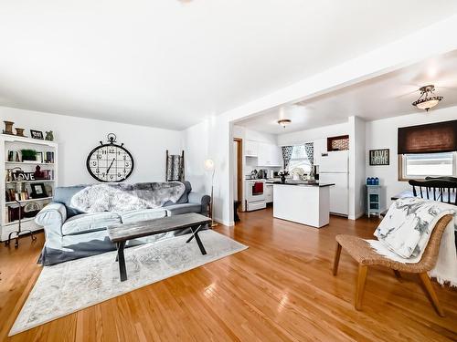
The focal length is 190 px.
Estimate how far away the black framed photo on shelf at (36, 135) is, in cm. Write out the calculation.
Opposite edges: (30, 133), (43, 135)
Actual span ≈ 26.0 cm
Span in pixels = √((43 − 30)² + (135 − 133)²) = 13 px
Depth = focal length × actual span / span in pixels = 190 × 26.0 / 13 = 380.0 cm
